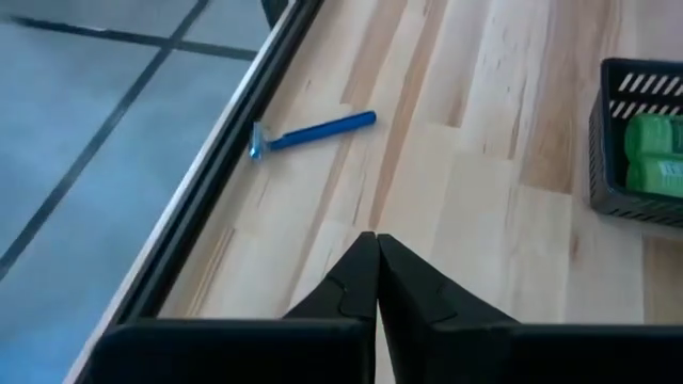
Estimate the distance from the camera to the blue razor at 315,132.
A: 49 cm
B: 31 cm
C: 78 cm
B

Tell me how far into the scene the surface at 240,63 sits, measured from the camera.
A: 367 cm
B: 169 cm
B

Estimate the camera's range to the surface at 431,248.
A: 26 cm
B: 38 cm
A

Quick sanity check: the surface at 296,139 more than 51 cm out from the camera?
A: Yes
B: No
B

If I'm looking through this camera, how far away is the surface at 355,179?
A: 162 cm
B: 52 cm
C: 92 cm
D: 29 cm
D

Hey, which is nearer the camera, the surface at 289,25 or the surface at 130,223?
A: the surface at 289,25
B: the surface at 130,223
A

What is the Euclidean distance between the surface at 289,25 and the blue razor at 315,132?
A: 3 cm
B: 15 cm
C: 7 cm
D: 32 cm
B

What depth would a depth sensor at the camera report for the surface at 632,112?
A: 43 cm
B: 26 cm
B

